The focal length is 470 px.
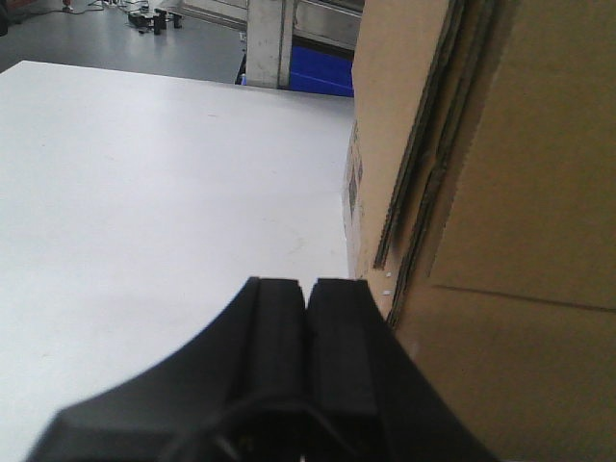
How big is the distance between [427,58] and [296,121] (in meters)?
0.475

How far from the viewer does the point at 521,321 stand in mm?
190

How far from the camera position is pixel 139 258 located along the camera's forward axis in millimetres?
358

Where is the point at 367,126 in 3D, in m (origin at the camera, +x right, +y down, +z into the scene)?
(0.043, -0.052, 0.292)

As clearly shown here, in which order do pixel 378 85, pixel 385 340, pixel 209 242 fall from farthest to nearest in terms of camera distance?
1. pixel 209 242
2. pixel 378 85
3. pixel 385 340

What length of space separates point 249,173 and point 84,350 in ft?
0.855

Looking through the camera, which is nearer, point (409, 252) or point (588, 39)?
point (588, 39)

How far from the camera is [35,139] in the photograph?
502mm

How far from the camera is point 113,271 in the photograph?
1.117ft

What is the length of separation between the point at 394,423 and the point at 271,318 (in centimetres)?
3.5

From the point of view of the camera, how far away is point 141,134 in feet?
1.789

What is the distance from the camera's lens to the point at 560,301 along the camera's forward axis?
0.183m

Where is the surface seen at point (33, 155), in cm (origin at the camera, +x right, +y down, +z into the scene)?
(-26.1, -5.5, 47.3)

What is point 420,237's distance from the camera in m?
0.179

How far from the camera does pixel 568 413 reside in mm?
222

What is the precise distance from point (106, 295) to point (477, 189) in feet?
0.838

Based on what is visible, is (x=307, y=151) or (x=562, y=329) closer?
(x=562, y=329)

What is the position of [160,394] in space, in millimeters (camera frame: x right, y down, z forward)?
(-19, 25, 65)

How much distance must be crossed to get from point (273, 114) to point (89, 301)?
0.398 metres

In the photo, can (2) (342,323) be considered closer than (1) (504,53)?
Yes

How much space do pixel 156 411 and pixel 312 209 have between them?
0.388 metres

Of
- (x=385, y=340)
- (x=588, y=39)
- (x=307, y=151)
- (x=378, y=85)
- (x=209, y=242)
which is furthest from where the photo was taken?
(x=307, y=151)

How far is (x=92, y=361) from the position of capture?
27.1 cm
